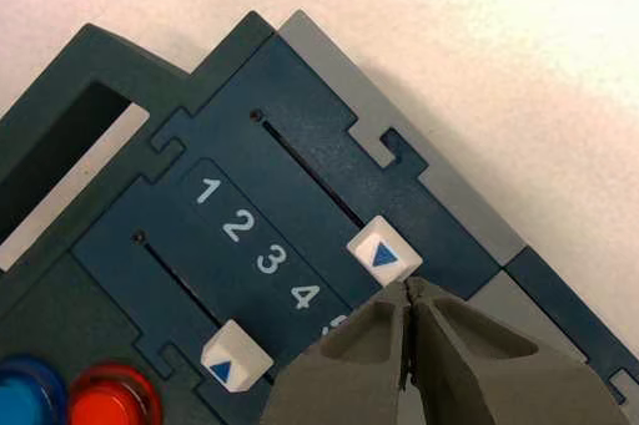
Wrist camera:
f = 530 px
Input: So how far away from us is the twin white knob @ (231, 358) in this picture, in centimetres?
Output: 15.4 centimetres.
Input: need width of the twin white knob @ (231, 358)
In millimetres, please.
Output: 19 millimetres.
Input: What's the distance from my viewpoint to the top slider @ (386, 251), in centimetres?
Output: 15.4 centimetres.
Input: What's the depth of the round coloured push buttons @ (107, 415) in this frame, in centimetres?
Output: 16.6 centimetres.
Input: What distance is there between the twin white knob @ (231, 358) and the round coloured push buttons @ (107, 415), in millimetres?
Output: 50 millimetres.
